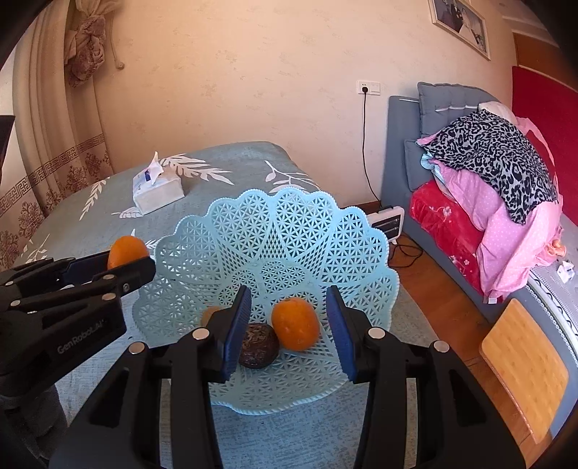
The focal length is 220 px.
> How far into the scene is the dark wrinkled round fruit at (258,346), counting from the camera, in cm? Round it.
14 cm
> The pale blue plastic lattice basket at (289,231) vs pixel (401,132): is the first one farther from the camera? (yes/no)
no
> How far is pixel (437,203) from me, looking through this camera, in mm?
1029 mm
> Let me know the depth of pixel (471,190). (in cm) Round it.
81 cm
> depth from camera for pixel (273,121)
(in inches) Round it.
42 in
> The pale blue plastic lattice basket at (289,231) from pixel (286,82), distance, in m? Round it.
1.08 m
